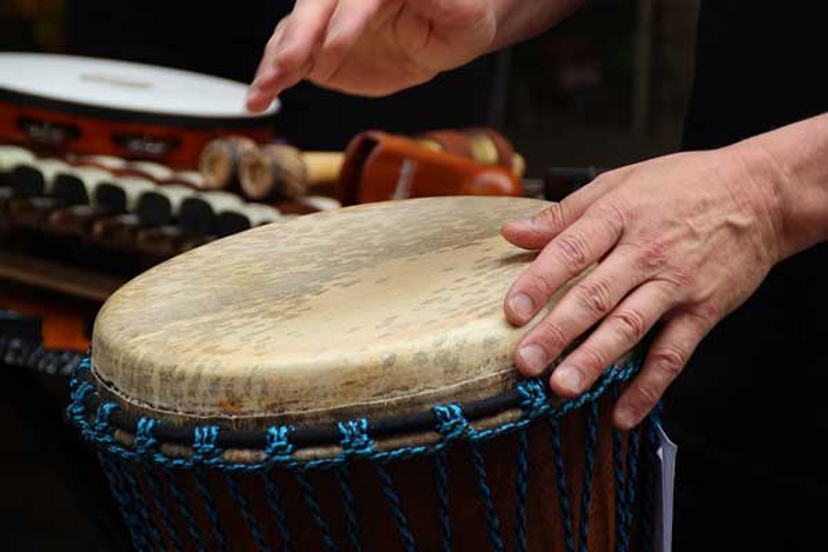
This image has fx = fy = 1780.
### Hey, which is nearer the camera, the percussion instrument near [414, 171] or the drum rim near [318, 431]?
drum rim

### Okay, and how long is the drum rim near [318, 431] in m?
0.33

